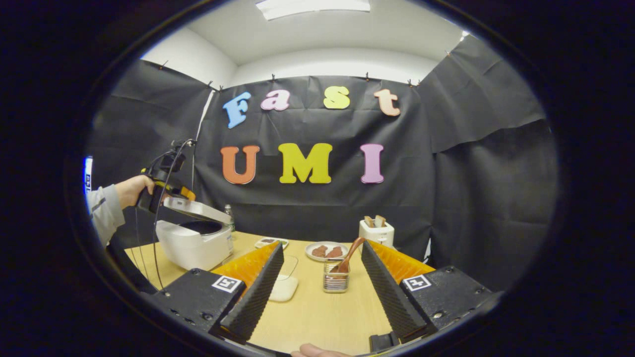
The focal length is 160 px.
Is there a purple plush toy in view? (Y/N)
N
